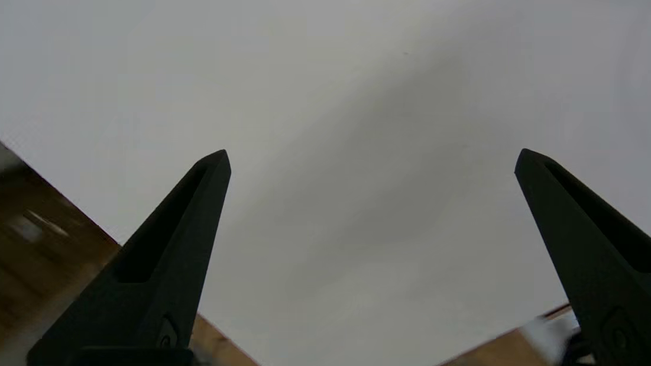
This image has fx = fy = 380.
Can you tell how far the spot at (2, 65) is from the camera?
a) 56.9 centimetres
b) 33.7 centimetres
b) 33.7 centimetres
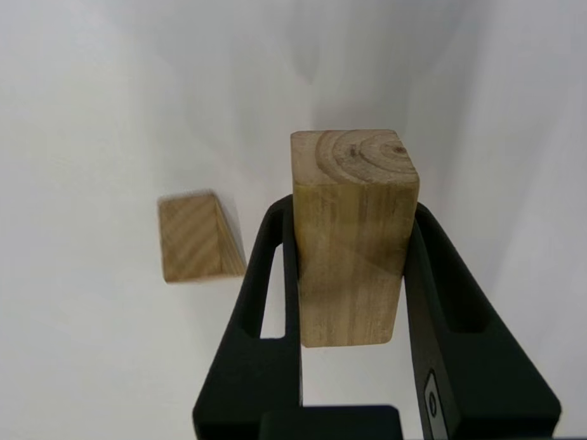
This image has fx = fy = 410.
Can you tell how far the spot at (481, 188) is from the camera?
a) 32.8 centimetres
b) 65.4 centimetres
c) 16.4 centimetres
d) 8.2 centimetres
c) 16.4 centimetres
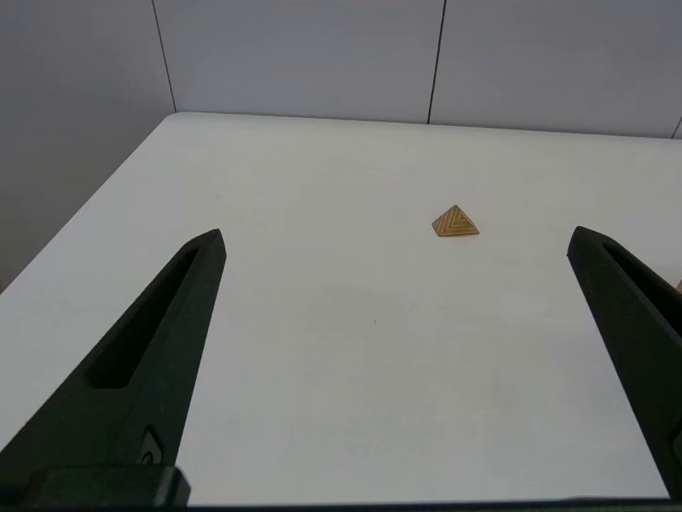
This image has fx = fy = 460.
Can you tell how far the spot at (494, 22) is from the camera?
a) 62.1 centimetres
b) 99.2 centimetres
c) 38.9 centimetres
a) 62.1 centimetres
